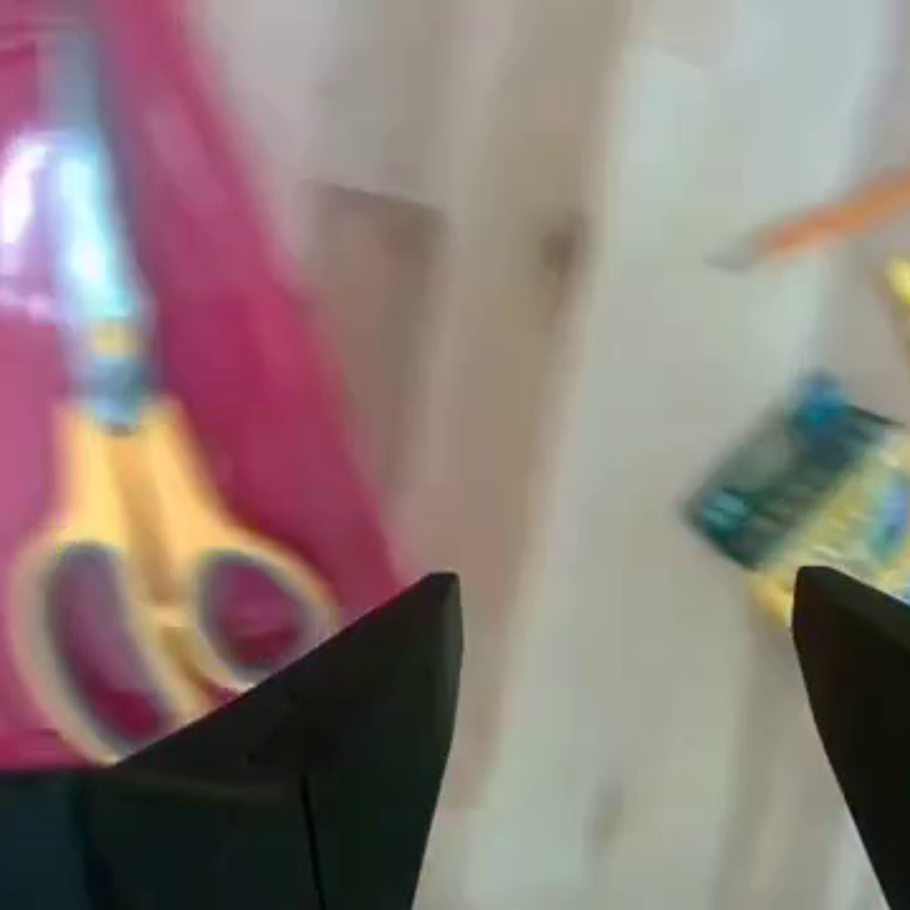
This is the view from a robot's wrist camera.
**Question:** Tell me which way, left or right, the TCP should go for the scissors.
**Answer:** left

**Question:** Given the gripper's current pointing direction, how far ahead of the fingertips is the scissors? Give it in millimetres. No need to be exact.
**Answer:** 97

